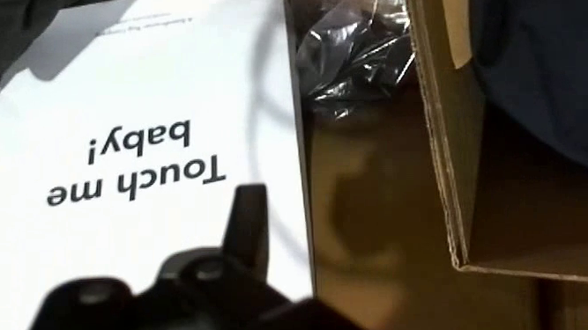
Query: Depth comparison between the spot at pixel [451, 134] and the spot at pixel [130, 207]: which is farther?
Result: spot at pixel [130, 207]
Query: Less than 300 mm from the camera: is that where the spot at pixel [260, 32] is?
Result: No
Query: Between the spot at pixel [192, 42] and the spot at pixel [548, 197], which is nearer the lens?
Result: spot at pixel [548, 197]
